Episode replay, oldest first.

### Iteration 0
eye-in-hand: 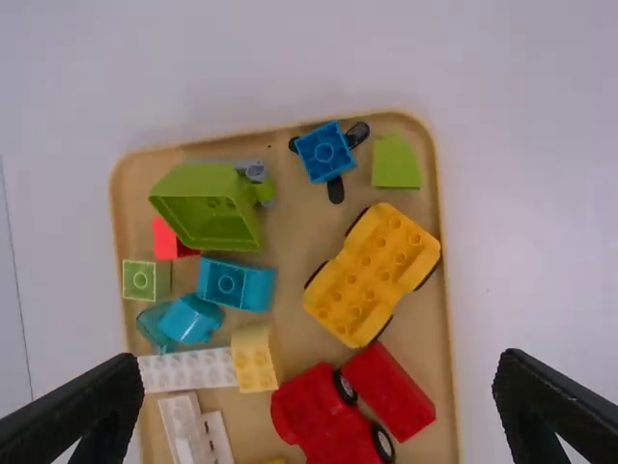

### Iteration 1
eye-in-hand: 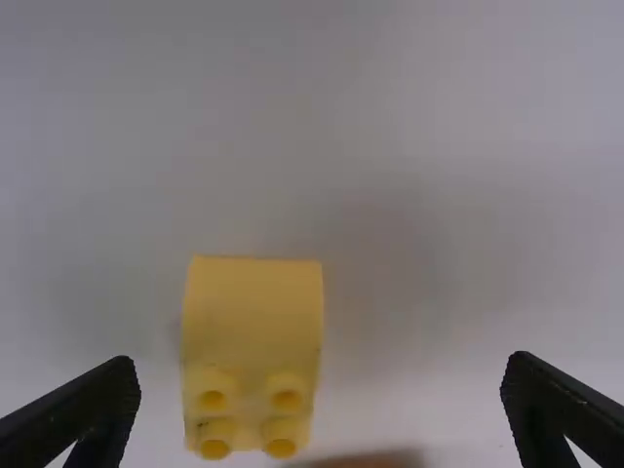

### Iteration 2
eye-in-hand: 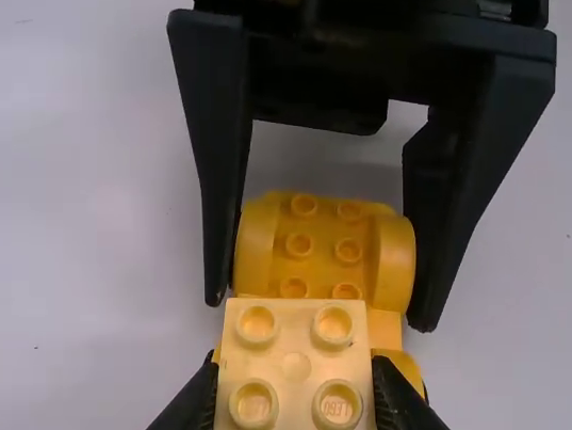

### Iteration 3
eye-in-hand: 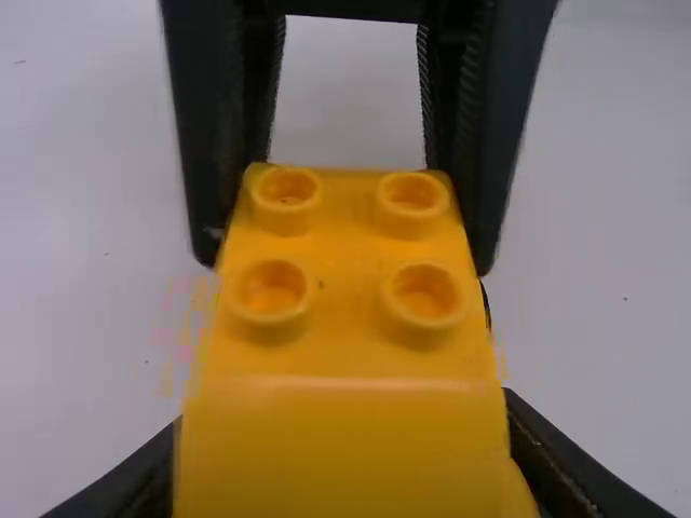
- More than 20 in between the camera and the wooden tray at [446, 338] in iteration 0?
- No
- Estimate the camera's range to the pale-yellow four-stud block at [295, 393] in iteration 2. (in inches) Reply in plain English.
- It's roughly 3.2 in from the lens.
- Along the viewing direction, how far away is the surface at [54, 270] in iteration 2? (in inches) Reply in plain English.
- Its depth is about 5.9 in.
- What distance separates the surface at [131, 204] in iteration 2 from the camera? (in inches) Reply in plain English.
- The camera is 6.6 in from the surface at [131, 204] in iteration 2.
